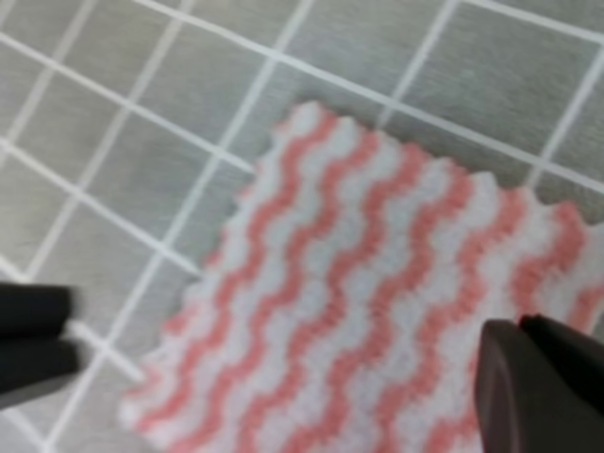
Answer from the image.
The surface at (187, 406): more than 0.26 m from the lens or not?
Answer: no
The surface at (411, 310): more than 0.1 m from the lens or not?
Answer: yes
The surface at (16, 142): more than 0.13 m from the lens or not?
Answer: yes
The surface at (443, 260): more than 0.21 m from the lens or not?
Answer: no
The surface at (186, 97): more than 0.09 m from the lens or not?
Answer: yes
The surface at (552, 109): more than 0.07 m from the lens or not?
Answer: yes
